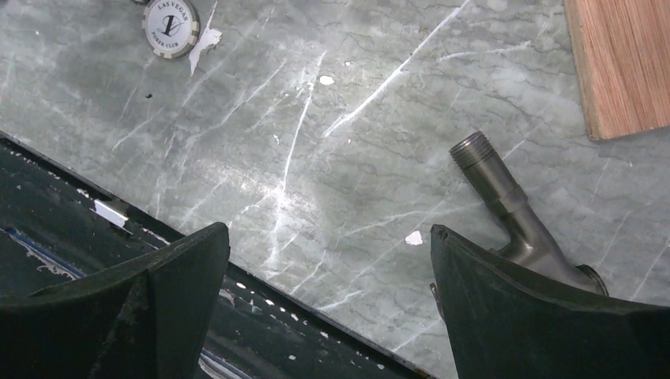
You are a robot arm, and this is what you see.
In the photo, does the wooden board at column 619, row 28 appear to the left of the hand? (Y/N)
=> N
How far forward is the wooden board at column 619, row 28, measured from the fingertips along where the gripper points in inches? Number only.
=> 3.0
